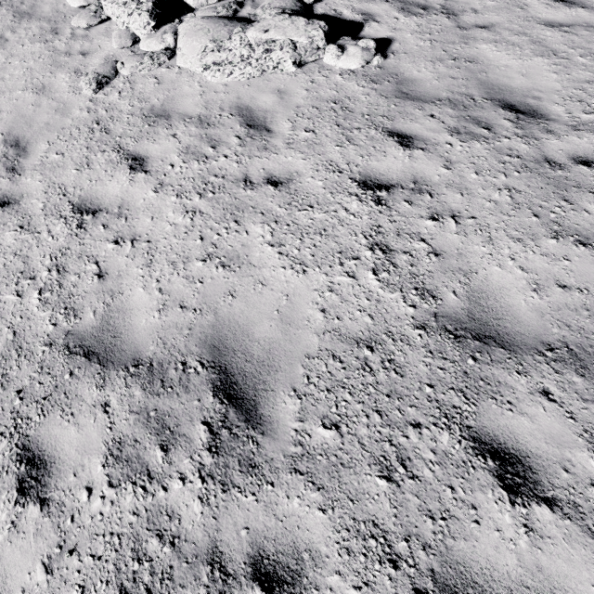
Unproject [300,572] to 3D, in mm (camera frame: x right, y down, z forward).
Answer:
(24, 2016, 2176)

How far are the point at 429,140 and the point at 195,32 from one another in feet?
16.7

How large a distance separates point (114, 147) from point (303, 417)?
5.20 m

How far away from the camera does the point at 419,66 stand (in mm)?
5379

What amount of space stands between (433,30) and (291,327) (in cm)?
701

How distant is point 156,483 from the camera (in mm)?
2570

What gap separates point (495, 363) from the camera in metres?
2.80

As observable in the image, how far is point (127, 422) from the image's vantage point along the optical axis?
2855mm

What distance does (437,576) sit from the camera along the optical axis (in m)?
2.09

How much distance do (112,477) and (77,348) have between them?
58.6 inches

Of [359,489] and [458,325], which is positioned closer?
[359,489]

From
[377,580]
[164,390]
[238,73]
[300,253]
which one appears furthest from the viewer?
[238,73]

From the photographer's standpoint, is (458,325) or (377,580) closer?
(377,580)

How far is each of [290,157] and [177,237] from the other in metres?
2.00

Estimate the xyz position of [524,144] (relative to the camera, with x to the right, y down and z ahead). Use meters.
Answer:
(3.22, -2.16, 4.20)

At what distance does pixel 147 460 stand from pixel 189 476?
0.44 metres

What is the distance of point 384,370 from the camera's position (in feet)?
9.40

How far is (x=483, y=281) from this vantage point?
323 centimetres

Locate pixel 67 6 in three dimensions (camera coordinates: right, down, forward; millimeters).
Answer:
(-5659, -7168, 7316)

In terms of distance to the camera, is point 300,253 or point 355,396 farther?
point 300,253

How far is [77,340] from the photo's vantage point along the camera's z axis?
338cm

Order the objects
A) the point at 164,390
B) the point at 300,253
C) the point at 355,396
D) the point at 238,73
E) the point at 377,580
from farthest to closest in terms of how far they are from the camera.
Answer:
the point at 238,73 > the point at 300,253 > the point at 164,390 > the point at 355,396 > the point at 377,580

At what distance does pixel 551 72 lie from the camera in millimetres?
4965
